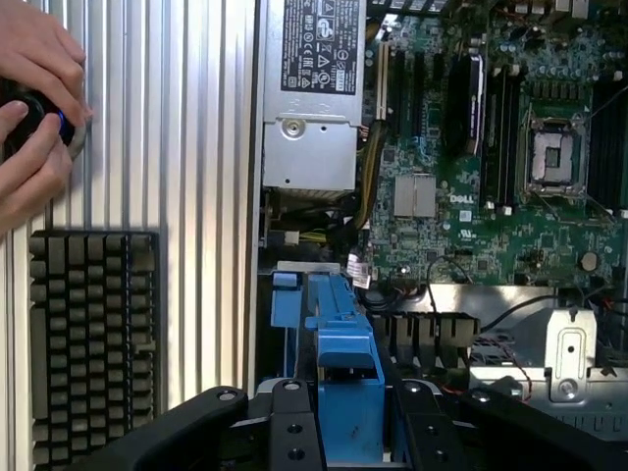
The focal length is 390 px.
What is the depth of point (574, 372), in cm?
35.0
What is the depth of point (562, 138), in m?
0.423
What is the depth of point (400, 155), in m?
0.414
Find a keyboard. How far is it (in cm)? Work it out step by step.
Position in the image: (94, 335)
Opposite edges: (31, 349), (156, 349)
Apparent span = 156 - 31 = 125 px
Actual span ~ 12.1 cm
Distance = focal length * actual span / apparent span = 390 * 12.1 / 125 = 37.8 cm
